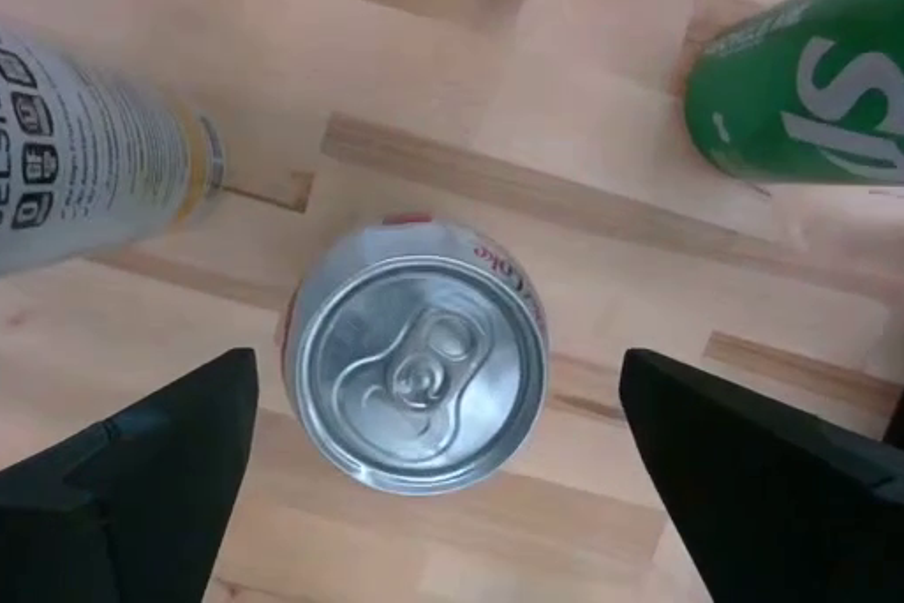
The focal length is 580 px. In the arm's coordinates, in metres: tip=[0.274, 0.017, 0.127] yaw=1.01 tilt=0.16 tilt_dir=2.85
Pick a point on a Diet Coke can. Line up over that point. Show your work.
Diet Coke can: pixel (416, 379)
Spot straight below the gripper: (453, 354)
Gap right in the picture ~ -0.008 m
Gap up in the picture ~ -0.005 m
Picture right, in the arm's axes = (cos(yaw), sin(yaw)) = (cos(1.01), sin(1.01)) = (0.532, 0.847)
Picture up, in the arm's axes = (-sin(yaw), cos(yaw)) = (-0.847, 0.532)
Move = gap right * picture right + gap up * picture up = -0.008 * (0.532, 0.847) + (-0.005) * (-0.847, 0.532) = (0.000, -0.009) m
Goal = tip + move = (0.274, 0.017) + (0.000, -0.009) = (0.274, 0.008) m
Distance to move = sqrt(0.000**2 + (-0.009)**2) = 0.009 m
Lined up before the move (within 0.02 m)? 0.009 < 0.02, so yes
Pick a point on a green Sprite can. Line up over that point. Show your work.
Green Sprite can: pixel (827, 83)
Spot straight below the gripper: (453, 354)
Gap right in the picture ~ 0.103 m
Gap up in the picture ~ 0.061 m
Picture right, in the arm's axes = (cos(yaw), sin(yaw)) = (cos(1.01), sin(1.01)) = (0.532, 0.847)
Picture up, in the arm's axes = (-sin(yaw), cos(yaw)) = (-0.847, 0.532)
Move = gap right * picture right + gap up * picture up = 0.103 * (0.532, 0.847) + 0.061 * (-0.847, 0.532) = (0.003, 0.120) m
Goal = tip + move = (0.274, 0.017) + (0.003, 0.120) = (0.277, 0.137) m
Distance to move = sqrt(0.003**2 + 0.120**2) = 0.120 m
Lined up before the move (within 0.02 m)? 0.120 >= 0.02, so no
